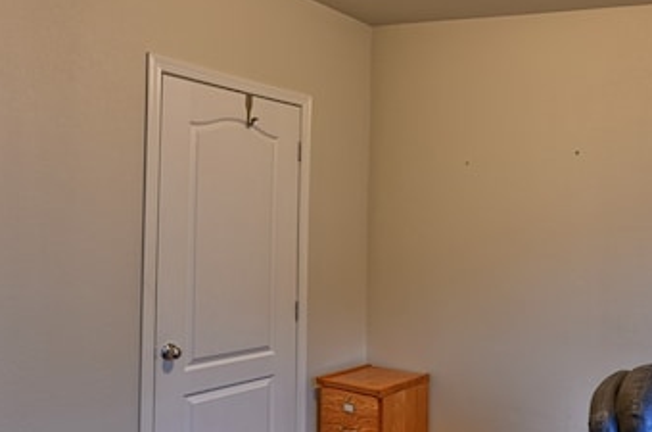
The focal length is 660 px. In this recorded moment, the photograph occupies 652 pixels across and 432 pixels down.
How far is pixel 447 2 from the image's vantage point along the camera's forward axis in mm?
2967

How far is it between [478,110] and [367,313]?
1.20m

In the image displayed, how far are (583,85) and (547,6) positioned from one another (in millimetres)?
386

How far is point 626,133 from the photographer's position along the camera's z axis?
8.96ft

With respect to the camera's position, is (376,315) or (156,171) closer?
(156,171)

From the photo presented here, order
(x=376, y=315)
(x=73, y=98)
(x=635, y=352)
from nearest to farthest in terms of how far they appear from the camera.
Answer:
(x=73, y=98)
(x=635, y=352)
(x=376, y=315)

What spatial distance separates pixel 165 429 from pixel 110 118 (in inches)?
44.8

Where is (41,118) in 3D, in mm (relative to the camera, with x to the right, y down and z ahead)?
(-859, -298, 2185)

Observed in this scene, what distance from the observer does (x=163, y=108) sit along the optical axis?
2517 mm

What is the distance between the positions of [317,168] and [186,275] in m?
0.89

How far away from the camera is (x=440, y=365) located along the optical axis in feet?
10.6

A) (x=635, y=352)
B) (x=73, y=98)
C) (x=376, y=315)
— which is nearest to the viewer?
(x=73, y=98)

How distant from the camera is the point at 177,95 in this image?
2563 millimetres

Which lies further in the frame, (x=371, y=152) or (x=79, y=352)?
(x=371, y=152)

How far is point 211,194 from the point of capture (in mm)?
2706

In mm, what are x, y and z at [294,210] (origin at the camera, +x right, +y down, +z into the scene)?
(-133, -25, 3066)

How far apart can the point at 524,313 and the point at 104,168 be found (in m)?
1.87

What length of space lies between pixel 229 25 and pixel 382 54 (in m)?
0.99

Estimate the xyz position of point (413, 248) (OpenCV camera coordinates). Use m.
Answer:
(0.45, 0.17, 3.34)

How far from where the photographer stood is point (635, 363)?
2.68m

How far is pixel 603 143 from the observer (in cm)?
279

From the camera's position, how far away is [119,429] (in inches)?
94.3

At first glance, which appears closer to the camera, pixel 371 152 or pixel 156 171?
pixel 156 171
